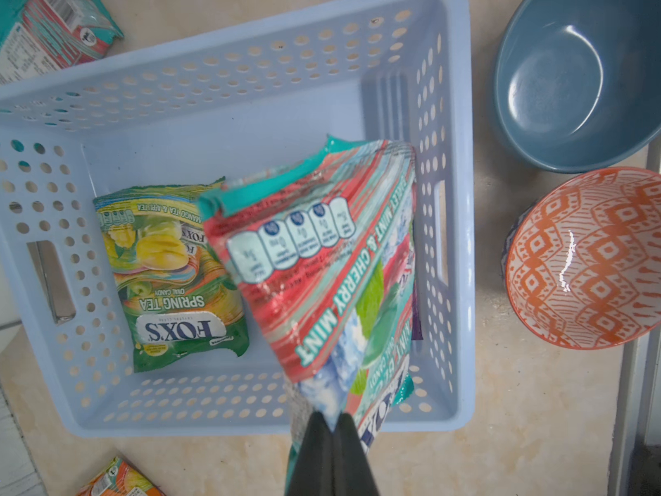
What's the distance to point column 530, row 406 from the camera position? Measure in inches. 10.7 inches
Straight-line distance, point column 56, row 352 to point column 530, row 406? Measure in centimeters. 42.8 centimeters
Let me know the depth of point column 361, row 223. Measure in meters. 0.097 meters
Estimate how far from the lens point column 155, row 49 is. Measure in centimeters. 16.0 centimeters
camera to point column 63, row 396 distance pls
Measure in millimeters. 216 millimeters
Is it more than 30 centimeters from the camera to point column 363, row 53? no
